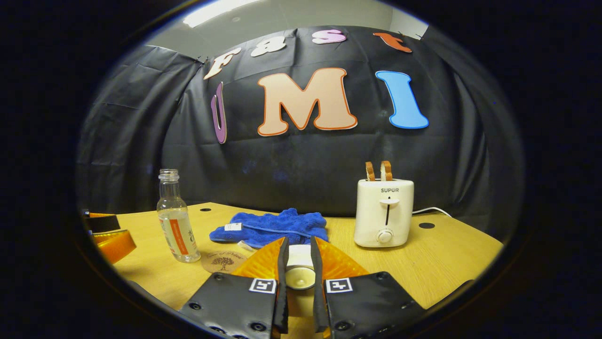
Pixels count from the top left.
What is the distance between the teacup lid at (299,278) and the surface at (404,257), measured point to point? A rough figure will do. 10 in
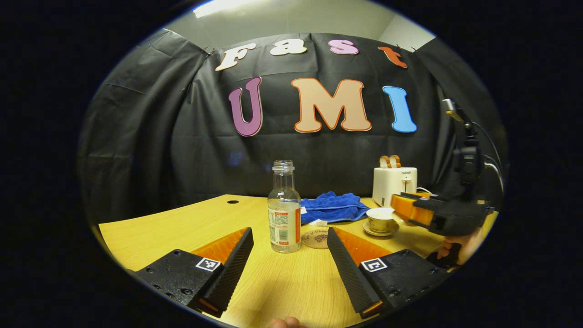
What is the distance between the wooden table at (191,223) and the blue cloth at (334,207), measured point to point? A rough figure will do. 18 in
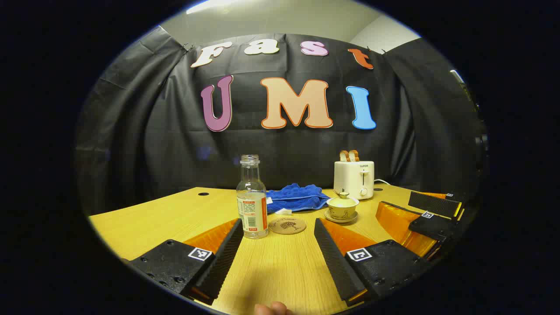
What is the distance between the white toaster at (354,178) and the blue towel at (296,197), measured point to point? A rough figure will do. 9 in
